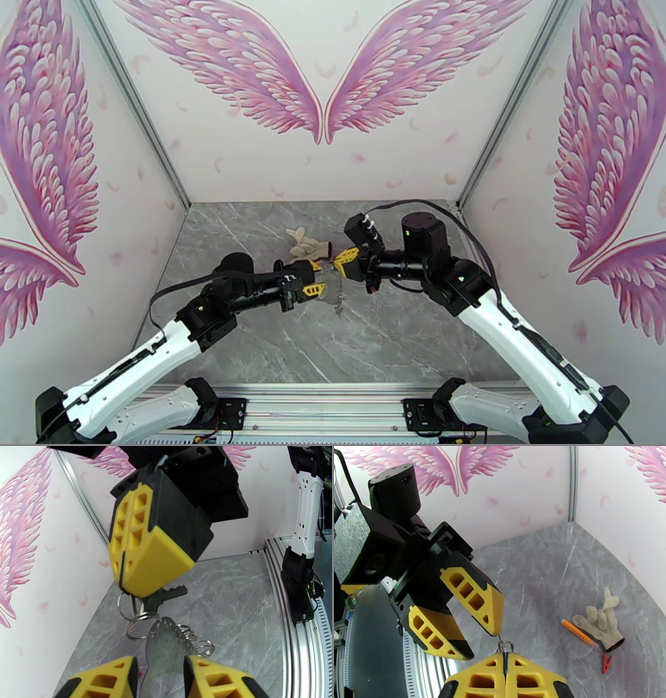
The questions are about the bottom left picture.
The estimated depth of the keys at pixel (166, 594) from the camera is 11 centimetres.
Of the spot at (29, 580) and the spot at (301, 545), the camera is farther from the spot at (29, 580).
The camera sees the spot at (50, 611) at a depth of 55 centimetres.
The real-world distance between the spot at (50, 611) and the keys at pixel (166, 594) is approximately 62 centimetres.
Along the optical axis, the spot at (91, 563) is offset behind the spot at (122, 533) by 68 centimetres.
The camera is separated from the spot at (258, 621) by 39 centimetres.
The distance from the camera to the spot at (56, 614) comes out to 57 centimetres.
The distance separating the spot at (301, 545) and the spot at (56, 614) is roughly 81 centimetres.
